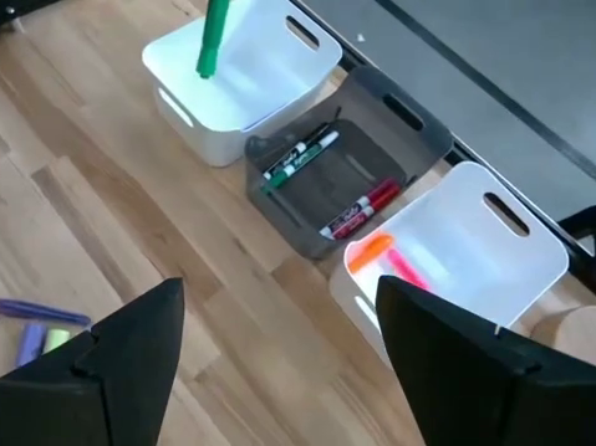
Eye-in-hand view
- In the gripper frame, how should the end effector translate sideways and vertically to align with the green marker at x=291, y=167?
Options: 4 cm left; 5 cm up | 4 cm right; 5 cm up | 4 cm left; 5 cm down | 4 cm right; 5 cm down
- 4 cm right; 5 cm down
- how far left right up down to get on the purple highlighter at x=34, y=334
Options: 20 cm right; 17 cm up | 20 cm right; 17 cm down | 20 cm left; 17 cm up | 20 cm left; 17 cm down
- 20 cm left; 17 cm down
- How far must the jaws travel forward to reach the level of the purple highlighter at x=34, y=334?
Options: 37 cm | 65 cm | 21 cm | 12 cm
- 21 cm
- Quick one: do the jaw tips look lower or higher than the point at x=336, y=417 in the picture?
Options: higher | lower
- higher
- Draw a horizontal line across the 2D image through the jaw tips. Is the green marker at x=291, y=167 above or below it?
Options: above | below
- above
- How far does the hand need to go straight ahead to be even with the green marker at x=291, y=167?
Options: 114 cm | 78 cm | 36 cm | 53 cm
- 36 cm
